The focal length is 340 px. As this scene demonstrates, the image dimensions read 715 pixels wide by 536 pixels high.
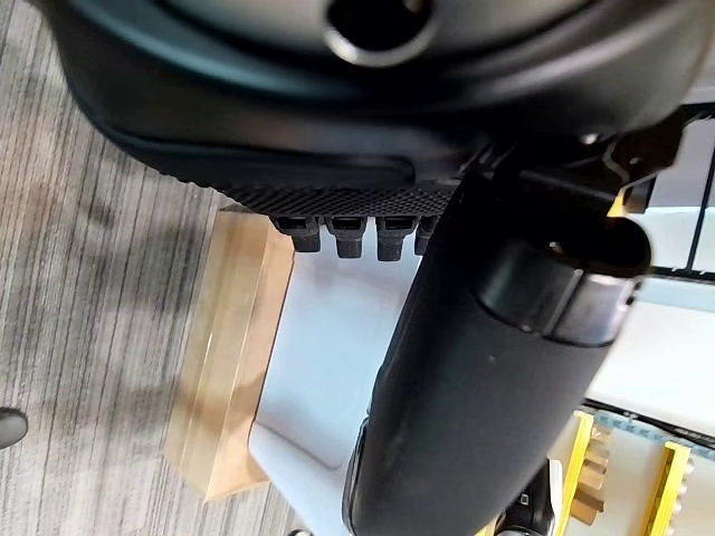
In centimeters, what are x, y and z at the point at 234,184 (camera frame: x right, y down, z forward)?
(-2.9, -2.0, 7.1)

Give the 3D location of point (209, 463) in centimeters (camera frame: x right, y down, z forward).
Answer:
(-28.0, 30.9, 57.6)

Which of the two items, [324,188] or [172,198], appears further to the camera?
[172,198]

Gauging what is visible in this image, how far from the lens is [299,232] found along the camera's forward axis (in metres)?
0.148

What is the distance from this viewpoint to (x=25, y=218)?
47.3cm

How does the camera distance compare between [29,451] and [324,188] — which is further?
[29,451]

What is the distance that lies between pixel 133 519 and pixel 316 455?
472 mm

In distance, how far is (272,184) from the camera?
2.72 inches

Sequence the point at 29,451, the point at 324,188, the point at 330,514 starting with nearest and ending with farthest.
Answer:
1. the point at 324,188
2. the point at 330,514
3. the point at 29,451

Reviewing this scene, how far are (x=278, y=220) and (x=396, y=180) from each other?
0.247 feet

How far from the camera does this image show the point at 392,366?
0.236ft

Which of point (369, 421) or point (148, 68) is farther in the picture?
point (369, 421)

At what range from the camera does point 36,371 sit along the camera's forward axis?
51.4 cm

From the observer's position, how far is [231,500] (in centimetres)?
82.7

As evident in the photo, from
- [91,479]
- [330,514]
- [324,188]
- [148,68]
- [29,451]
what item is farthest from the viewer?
[91,479]

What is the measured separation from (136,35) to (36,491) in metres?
0.802

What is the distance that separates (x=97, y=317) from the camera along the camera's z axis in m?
0.561

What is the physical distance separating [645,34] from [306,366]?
0.547 metres

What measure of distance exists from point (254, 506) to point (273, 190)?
41.16 inches

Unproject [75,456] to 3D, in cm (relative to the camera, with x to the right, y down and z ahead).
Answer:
(-50.6, 29.5, 56.8)

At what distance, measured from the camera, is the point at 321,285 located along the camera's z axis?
548mm

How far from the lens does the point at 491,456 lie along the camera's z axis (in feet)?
0.223

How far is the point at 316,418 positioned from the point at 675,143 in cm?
52.2
